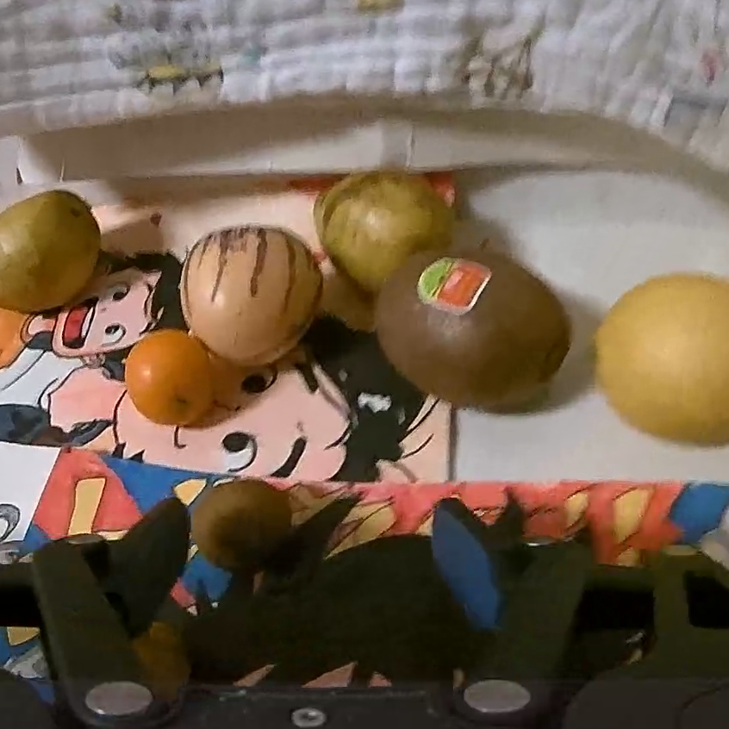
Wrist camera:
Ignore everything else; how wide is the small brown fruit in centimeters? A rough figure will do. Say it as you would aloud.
Three centimetres.

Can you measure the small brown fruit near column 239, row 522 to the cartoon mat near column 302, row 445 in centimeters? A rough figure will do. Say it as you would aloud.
Five centimetres.

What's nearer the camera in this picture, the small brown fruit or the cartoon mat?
The small brown fruit.

